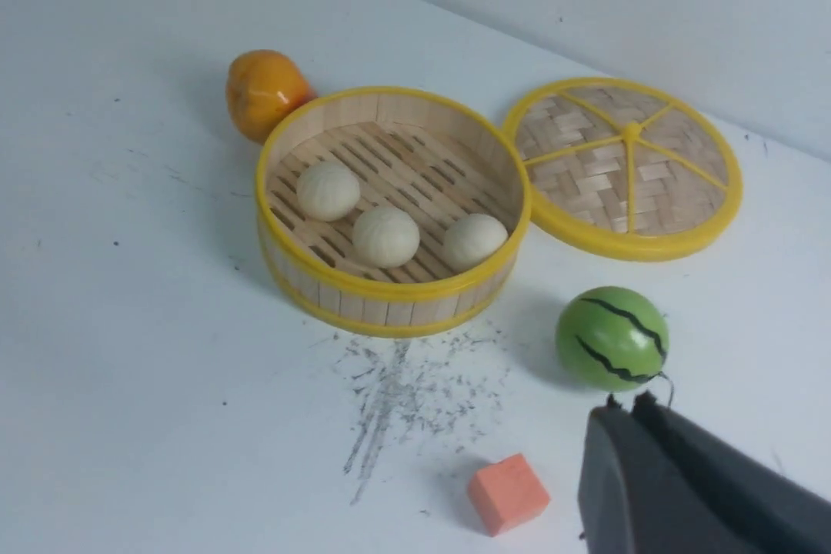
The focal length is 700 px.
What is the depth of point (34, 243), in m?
0.59
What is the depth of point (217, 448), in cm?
49.1
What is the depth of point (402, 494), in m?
0.47
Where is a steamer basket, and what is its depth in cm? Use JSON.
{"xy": [432, 160], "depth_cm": 62.4}
